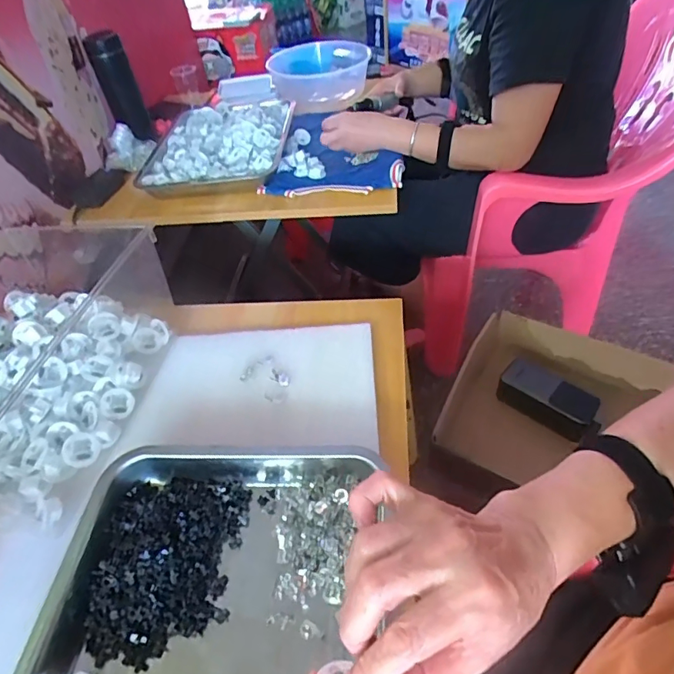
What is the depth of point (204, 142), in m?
0.96
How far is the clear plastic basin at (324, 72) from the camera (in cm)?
119.2
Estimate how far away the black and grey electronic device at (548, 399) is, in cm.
74.9
